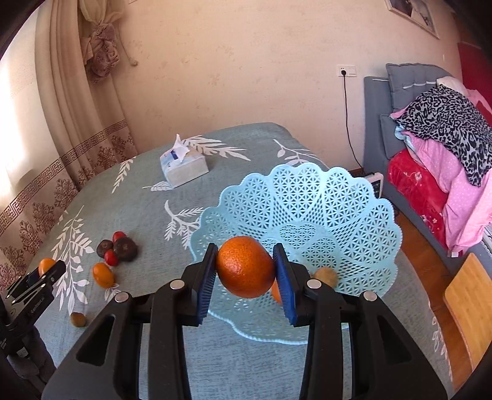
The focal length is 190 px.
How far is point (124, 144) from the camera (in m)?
1.017
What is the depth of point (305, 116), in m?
1.160
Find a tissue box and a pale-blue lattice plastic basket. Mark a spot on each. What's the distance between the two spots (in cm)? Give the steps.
Tissue box: pixel (178, 172), depth ≈ 38.3 cm
Pale-blue lattice plastic basket: pixel (328, 218), depth ≈ 22.6 cm
Gap in the image plane ≈ 26.2 cm
Depth gap = 38.3 - 22.6 = 15.7 cm
Total distance = √(gap in the image plane² + depth gap²) = √(26.2² + 15.7²) = 30.5 cm
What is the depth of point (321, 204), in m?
0.237
